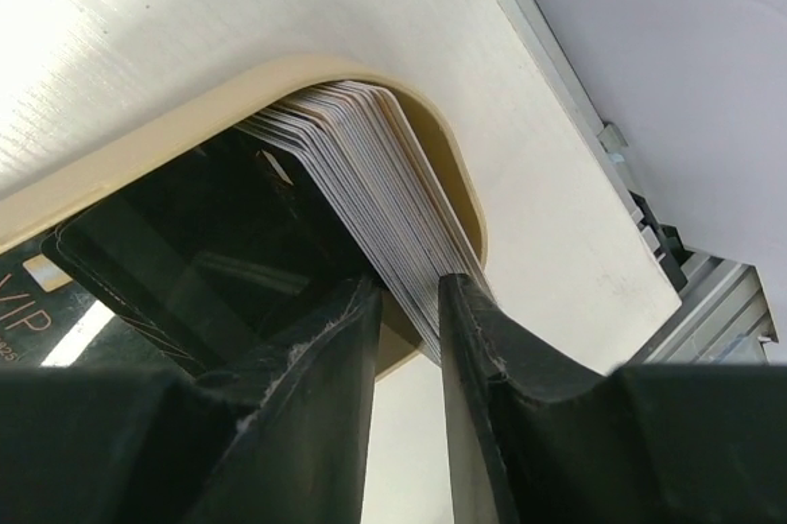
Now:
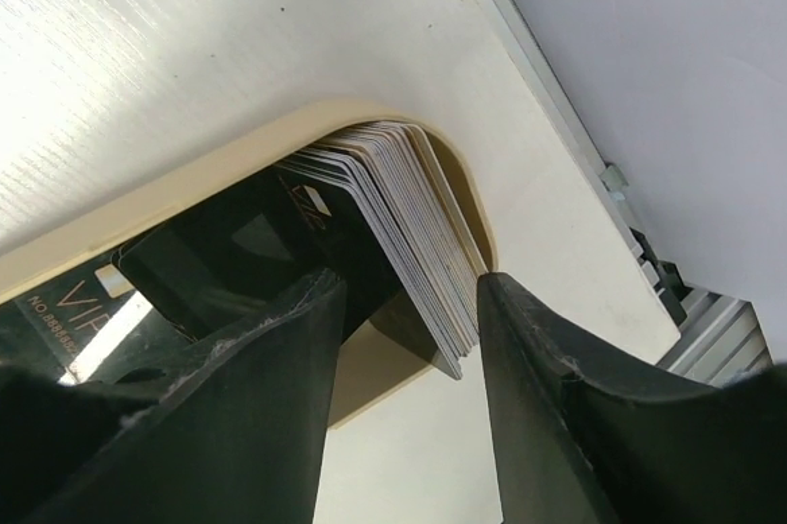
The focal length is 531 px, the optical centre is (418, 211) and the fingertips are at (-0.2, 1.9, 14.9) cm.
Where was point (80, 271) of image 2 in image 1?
[2, 264]
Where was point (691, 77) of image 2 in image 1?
[700, 24]
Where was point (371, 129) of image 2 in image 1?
[335, 91]
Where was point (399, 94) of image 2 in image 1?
[371, 48]
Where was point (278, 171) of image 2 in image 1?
[238, 133]
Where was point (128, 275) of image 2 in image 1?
[65, 265]
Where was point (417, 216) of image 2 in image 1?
[388, 190]
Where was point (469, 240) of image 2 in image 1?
[450, 215]
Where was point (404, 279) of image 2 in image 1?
[377, 263]
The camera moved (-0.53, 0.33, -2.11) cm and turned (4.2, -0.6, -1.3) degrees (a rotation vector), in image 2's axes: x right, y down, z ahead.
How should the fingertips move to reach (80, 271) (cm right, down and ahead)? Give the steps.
Same point in image 1: (2, 264)
Lens distortion: small
Corrected for the turn = (2, 264) rotated by (-4.2, 0.6, 1.3) degrees = (6, 294)
Shift in x = 6 - 80 = -74 px
Pixels from centre = 6 - 418 = -412 px
Depth = (focal length * move right - pixels from centre * move ahead) / shift = (531 * (-0.53) - (-412) * (-2.11)) / (-74) = (-281.43 - 869.32) / (-74) = -1150.75 / (-74) = 15.6 cm
Right of the camera = (x - centre x) * depth / focal length = (80 - 418) * 15.6 / 531 = -9.9 cm
Down from the camera = (y - centre y) * depth / focal length = (271 - 211) * 15.6 / 531 = 1.8 cm
From the fingertips = (right, down, depth) - fingertips = (-9.9, 1.8, 15.6) - (-0.2, 1.9, 14.9) = (-9.7, -0.1, 0.7) cm
Between the fingers? no
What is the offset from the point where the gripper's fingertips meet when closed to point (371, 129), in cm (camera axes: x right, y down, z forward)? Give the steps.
Same point in image 1: (335, 91)
Lens distortion: small
Corrected for the turn = (335, 91) rotated by (-4.2, 0.6, 1.3) degrees = (344, 130)
Shift in x = 344 - 371 = -27 px
Pixels from centre = 344 - 418 = -74 px
Depth = (focal length * move right - pixels from centre * move ahead) / shift = (531 * (-0.53) - (-74) * (-2.11)) / (-27) = (-281.43 - 156.14) / (-27) = -437.57 / (-27) = 16.2 cm
Right of the camera = (x - centre x) * depth / focal length = (371 - 418) * 16.2 / 531 = -1.4 cm
Down from the camera = (y - centre y) * depth / focal length = (129 - 211) * 16.2 / 531 = -2.5 cm
From the fingertips = (right, down, depth) - fingertips = (-1.4, -2.5, 16.2) - (-0.2, 1.9, 14.9) = (-1.2, -4.4, 1.3) cm
Between the fingers? no
